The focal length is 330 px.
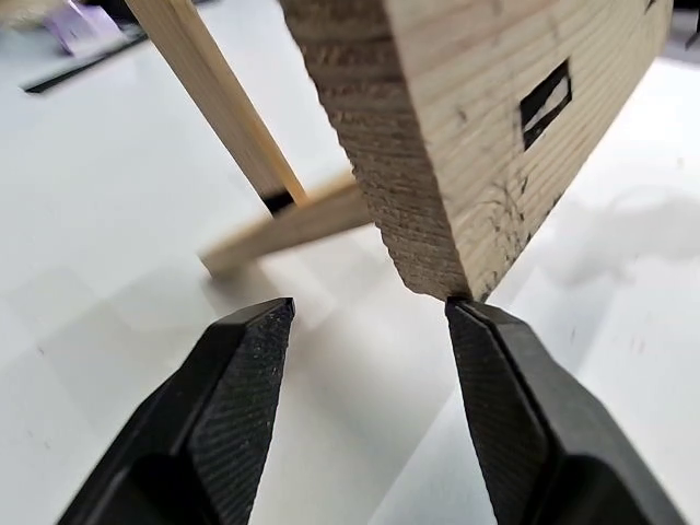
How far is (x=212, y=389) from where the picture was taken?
0.192ft

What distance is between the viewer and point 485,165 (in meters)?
0.09

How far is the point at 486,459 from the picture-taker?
72mm

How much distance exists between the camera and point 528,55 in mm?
88

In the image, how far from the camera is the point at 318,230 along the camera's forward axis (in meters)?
0.14

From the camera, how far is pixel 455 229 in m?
0.09

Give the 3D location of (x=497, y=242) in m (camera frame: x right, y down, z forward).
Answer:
(0.044, -0.013, 0.105)

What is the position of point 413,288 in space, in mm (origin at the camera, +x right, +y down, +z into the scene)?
(20, 2, 122)

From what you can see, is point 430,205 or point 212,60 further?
point 212,60

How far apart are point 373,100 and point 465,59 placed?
0.02 metres

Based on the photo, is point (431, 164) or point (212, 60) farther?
point (212, 60)

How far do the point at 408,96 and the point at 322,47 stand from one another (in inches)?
0.87

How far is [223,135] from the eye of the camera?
13.4cm

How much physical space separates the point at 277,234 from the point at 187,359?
100 mm

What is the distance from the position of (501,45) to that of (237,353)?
0.307 feet

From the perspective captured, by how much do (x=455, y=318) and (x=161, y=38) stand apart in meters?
0.14

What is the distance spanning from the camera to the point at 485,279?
108 millimetres

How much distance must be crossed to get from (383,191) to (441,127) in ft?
0.07

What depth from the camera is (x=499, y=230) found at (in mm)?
104

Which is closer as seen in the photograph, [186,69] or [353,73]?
[353,73]

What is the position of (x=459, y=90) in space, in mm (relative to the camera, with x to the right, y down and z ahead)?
(23, -44, 76)
